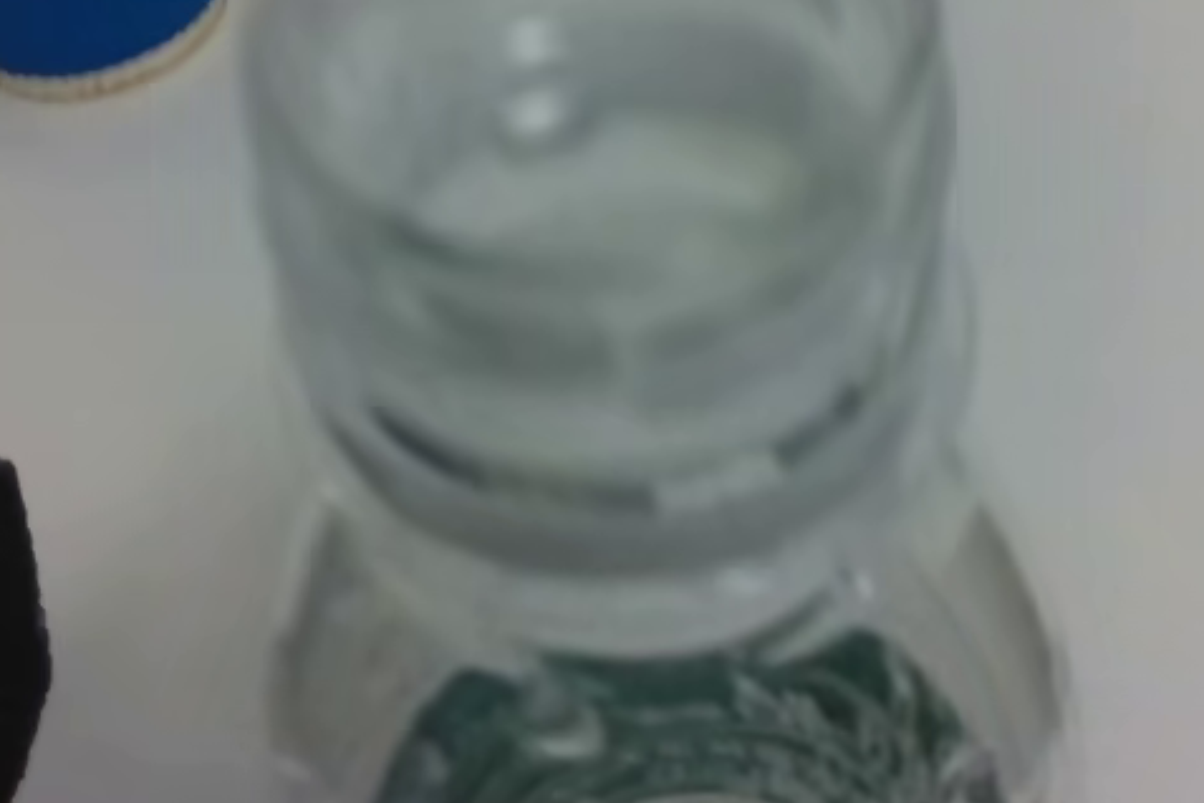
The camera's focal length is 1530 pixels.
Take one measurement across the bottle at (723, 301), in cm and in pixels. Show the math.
Physical size ≈ 13.1 cm
Endpoints: (285, 319), (966, 292)
Size in pixels = √((966 − 285)² + (319 − 292)²) = 682 px
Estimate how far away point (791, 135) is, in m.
0.327
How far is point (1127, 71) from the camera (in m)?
0.333
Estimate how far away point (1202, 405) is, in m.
0.269
